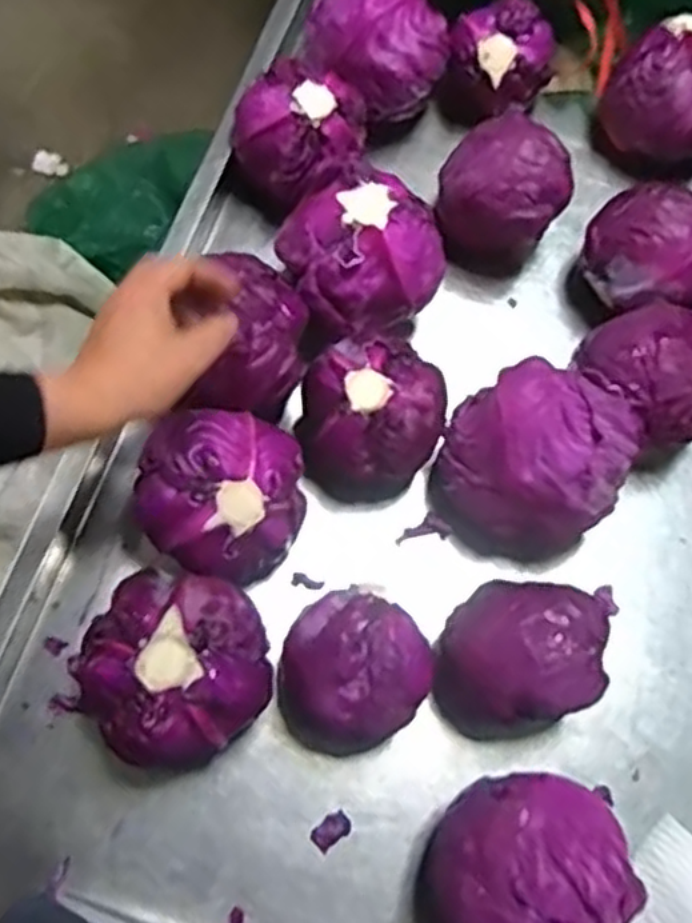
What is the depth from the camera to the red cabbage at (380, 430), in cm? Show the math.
Edges: (370, 336), (370, 502)
Actual size across the line of sight ≈ 12.9 cm
Size in the image = 502 - 336 = 166 px
Focal length ≈ 880 px
Distance from the camera = focal length × actual size / size in the image = 880 × 12.9 / 166 = 68.4 cm
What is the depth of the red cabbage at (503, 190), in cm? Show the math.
Edges: (546, 127), (452, 255)
Actual size across the line of sight ≈ 13.7 cm
Size in the image = √((546 - 452)² + (255 - 127)²) = 159 px
Distance from the camera = focal length × actual size / size in the image = 880 × 13.7 / 159 = 75.8 cm
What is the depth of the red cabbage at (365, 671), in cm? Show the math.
Edges: (355, 588), (355, 754)
Actual size across the line of sight ≈ 11.5 cm
Size in the image = 754 - 588 = 166 px
Distance from the camera = focal length × actual size / size in the image = 880 × 11.5 / 166 = 61.0 cm
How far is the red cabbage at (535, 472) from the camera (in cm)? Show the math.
Edges: (567, 368), (483, 553)
Actual size across the line of sight ≈ 15.1 cm
Size in the image = √((567 - 483)² + (553 - 368)²) = 203 px
Distance from the camera = focal length × actual size / size in the image = 880 × 15.1 / 203 = 65.5 cm
